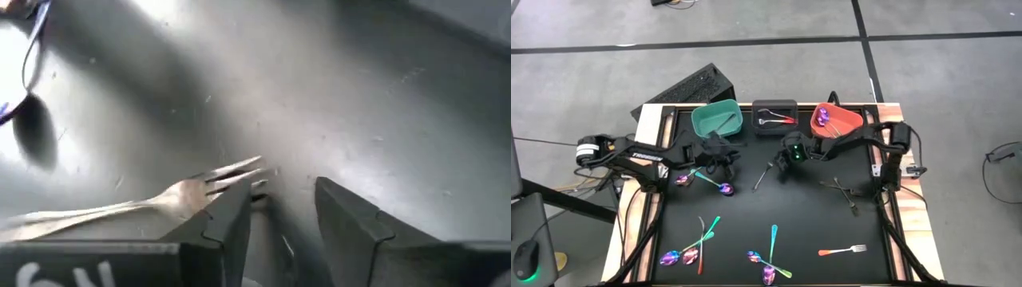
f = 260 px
Counting only the direction the gripper points, the tines located at (237, 166) is ahead of the jaw tips by 0.025 m.
Compared with the fingertips, the tines located at (237, 166) sits off to the side by 0.022 m to the left.
